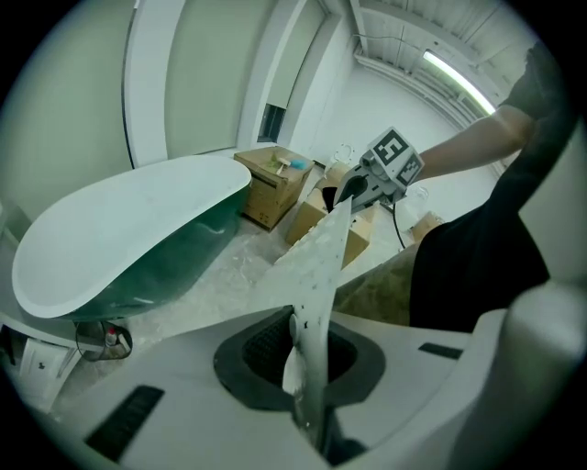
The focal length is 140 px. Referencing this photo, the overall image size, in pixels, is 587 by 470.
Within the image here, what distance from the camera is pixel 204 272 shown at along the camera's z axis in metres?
0.886

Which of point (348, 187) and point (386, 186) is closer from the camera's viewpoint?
point (386, 186)

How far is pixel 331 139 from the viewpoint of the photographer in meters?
3.087

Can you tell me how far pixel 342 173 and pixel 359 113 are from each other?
283.5 centimetres

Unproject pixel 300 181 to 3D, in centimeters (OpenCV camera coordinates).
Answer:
(6.9, -52.1, 128.7)

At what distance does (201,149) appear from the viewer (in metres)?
1.032

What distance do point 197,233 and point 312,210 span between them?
0.764m

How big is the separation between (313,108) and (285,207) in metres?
2.114

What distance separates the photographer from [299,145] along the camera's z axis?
2.456 metres

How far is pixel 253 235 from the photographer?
1267 mm

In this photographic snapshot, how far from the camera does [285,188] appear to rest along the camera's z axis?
3.256 ft

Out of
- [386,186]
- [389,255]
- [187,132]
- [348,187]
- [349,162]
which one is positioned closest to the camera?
[386,186]

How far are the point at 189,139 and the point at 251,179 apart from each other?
0.668 metres

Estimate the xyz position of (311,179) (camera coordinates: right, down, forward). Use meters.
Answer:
(0.387, -1.194, 2.834)

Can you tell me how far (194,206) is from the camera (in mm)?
977

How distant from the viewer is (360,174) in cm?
26.3

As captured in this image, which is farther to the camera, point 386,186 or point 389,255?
point 389,255

